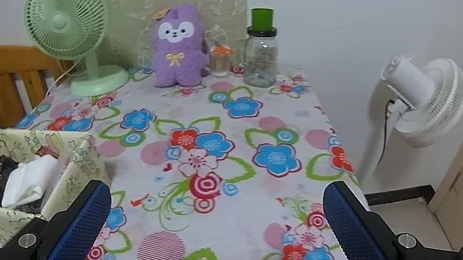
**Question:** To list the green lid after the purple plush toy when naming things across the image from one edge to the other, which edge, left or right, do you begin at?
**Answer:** left

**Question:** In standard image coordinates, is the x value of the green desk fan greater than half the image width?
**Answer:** no

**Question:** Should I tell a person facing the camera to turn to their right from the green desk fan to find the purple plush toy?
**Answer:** no

